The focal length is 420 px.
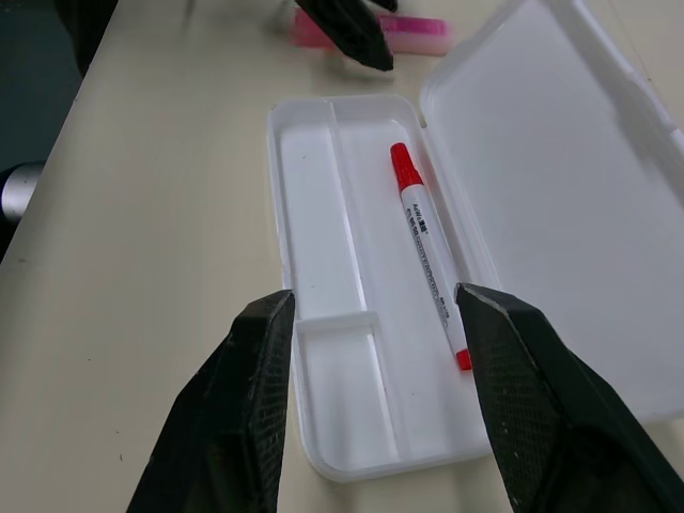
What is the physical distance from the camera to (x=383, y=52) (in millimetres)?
254

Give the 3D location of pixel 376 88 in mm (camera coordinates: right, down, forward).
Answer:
(26, -108, 269)

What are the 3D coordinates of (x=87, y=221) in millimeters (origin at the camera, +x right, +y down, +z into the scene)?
(-128, -18, 214)

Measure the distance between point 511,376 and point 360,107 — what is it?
0.216m

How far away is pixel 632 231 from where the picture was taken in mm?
155

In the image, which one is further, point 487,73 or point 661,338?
point 487,73

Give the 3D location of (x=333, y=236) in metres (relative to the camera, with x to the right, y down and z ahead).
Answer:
(-0.001, -0.010, 0.217)

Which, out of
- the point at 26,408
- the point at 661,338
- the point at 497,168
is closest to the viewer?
the point at 661,338

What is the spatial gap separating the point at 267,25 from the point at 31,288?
222mm

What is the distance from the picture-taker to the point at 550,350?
0.068m

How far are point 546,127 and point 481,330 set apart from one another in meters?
0.137

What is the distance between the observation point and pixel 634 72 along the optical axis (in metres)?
0.158

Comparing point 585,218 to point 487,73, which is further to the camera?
point 487,73

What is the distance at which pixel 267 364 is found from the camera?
0.238 feet

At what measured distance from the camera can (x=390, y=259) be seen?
214 millimetres

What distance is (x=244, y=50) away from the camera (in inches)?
10.97

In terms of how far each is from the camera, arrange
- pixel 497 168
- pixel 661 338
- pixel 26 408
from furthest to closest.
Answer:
pixel 497 168 → pixel 26 408 → pixel 661 338

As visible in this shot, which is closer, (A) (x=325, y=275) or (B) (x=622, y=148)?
(B) (x=622, y=148)

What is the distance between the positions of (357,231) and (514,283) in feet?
0.262

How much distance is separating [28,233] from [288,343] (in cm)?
18.5

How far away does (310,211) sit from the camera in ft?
0.733

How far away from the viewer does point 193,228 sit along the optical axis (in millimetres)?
215

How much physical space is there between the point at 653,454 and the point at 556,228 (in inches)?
5.39
